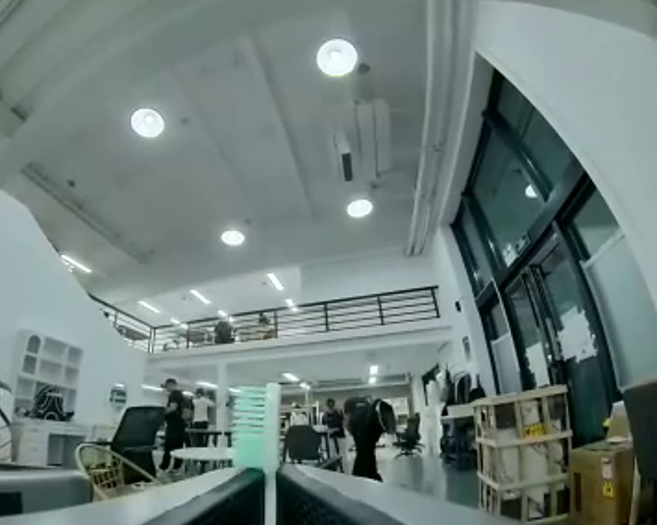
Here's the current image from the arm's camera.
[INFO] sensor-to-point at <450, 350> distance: 5.45 m
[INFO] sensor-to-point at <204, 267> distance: 6.74 m
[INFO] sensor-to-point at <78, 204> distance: 4.94 m
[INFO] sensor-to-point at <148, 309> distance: 6.89 m
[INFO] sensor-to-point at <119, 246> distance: 6.07 m
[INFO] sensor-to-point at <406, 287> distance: 6.31 m
